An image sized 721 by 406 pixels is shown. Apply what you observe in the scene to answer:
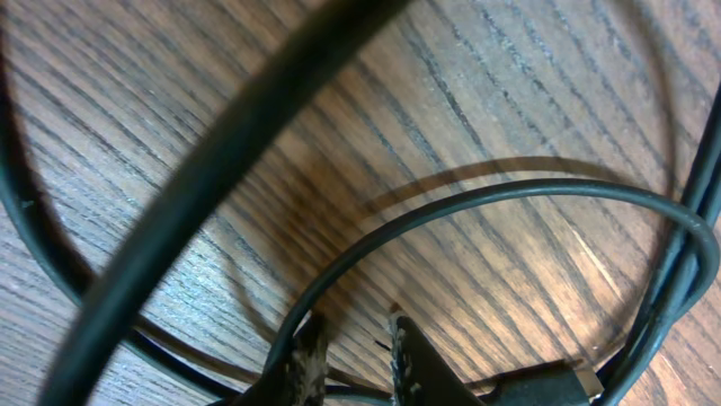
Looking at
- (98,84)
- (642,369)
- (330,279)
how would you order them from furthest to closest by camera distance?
(642,369) > (330,279) > (98,84)

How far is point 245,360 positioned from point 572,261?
9.1cm

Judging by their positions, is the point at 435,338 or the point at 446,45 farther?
the point at 435,338

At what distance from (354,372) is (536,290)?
0.182ft

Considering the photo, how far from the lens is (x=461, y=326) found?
0.331 feet

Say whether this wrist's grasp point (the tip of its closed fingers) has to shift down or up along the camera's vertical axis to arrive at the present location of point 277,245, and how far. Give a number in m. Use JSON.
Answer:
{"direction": "up", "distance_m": 0.024}

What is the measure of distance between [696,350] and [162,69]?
0.169 meters

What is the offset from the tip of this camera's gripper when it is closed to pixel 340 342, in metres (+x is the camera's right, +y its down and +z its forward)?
(-0.005, 0.003, 0.003)

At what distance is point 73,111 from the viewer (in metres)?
0.066

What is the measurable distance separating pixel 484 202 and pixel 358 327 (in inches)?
1.81

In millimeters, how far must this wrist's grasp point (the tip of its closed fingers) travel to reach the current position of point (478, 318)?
33

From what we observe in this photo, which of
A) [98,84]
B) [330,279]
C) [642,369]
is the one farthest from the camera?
[642,369]

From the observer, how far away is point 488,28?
6.8cm

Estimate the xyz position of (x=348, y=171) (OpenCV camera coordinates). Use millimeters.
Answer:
(-3, -7, 77)

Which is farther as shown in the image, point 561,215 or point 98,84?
point 561,215

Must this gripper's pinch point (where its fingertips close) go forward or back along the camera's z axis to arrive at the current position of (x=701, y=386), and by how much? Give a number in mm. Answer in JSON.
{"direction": "forward", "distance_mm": 32}

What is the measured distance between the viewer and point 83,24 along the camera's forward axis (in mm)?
60

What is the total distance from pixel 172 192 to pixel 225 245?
0.052 ft

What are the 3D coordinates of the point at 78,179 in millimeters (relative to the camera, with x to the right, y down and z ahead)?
(-56, -5, 72)

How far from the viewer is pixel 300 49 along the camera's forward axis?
6.6 cm

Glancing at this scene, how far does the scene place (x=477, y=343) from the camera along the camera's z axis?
0.343 ft

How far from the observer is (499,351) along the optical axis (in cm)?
10.7

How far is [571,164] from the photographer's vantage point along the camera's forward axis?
82 mm

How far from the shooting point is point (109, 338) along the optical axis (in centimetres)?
8.8

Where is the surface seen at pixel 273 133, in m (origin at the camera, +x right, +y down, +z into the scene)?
(-0.017, -0.014, 0.072)

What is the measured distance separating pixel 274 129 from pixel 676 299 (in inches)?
4.47
